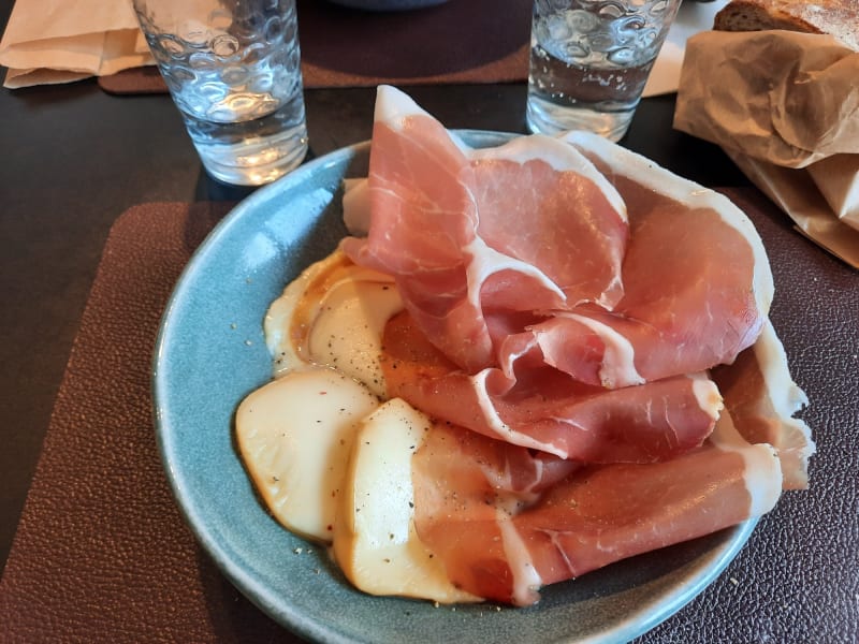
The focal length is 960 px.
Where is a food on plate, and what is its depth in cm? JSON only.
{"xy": [520, 366], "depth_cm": 34.3}
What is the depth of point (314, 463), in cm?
32.5
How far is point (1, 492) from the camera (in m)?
0.360
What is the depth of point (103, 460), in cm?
36.4
